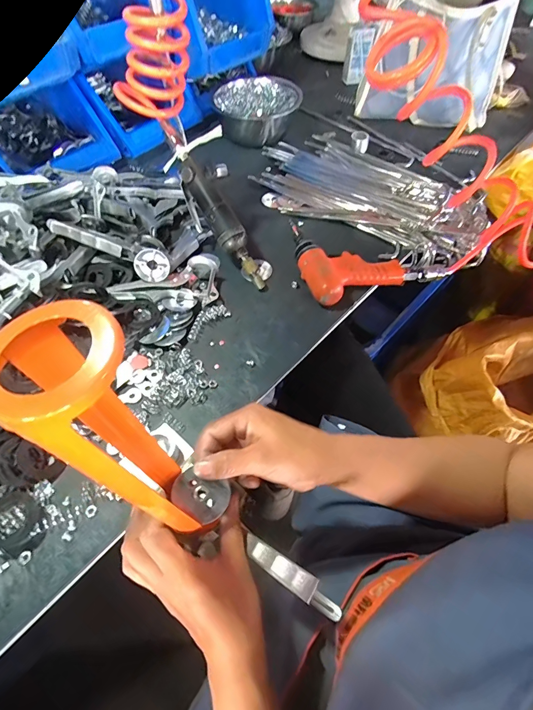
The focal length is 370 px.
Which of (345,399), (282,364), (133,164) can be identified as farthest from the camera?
(133,164)

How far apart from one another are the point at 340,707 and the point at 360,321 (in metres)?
0.914

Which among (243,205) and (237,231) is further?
(243,205)

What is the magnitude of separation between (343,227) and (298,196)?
109 mm

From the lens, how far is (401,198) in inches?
23.45

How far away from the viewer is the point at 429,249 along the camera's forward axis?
0.572 meters

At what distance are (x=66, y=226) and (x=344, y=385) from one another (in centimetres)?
45.7

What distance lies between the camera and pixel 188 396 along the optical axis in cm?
42.9

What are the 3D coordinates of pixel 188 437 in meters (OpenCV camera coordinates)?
(-0.087, 0.092, 0.408)

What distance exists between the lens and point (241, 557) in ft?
0.988

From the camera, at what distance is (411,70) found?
1.275 feet

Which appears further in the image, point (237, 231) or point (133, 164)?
point (133, 164)

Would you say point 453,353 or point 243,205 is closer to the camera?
point 243,205

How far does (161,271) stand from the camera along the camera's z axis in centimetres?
49.0

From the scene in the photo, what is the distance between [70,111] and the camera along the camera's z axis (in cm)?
72.7

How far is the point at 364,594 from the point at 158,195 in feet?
2.018

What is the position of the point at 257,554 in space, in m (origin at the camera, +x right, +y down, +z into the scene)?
(-0.007, 0.164, 0.301)

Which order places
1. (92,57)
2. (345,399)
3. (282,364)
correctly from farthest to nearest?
1. (92,57)
2. (345,399)
3. (282,364)

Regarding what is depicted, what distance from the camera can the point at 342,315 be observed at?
20.34 inches

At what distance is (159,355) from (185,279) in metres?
0.116

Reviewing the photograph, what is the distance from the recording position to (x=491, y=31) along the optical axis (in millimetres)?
656

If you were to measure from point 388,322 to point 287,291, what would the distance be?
60.9 cm

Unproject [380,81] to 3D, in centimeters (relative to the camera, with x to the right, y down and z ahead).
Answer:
(12.8, -30.6, 40.9)
